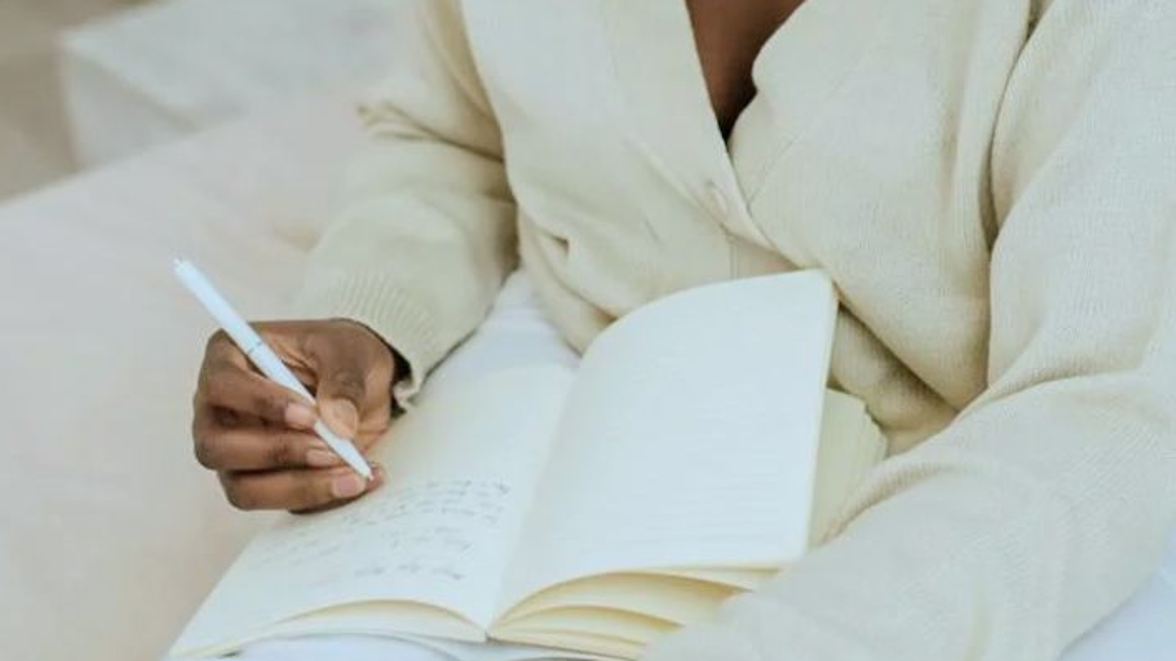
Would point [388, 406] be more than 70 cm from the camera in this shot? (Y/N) Y
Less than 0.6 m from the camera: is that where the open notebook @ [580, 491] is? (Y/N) N
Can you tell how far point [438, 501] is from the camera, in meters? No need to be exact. 1.21 m
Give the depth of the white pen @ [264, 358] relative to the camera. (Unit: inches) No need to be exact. 47 in
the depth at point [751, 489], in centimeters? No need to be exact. 113 cm
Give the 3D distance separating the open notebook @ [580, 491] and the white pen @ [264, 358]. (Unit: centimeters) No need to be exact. 16 cm
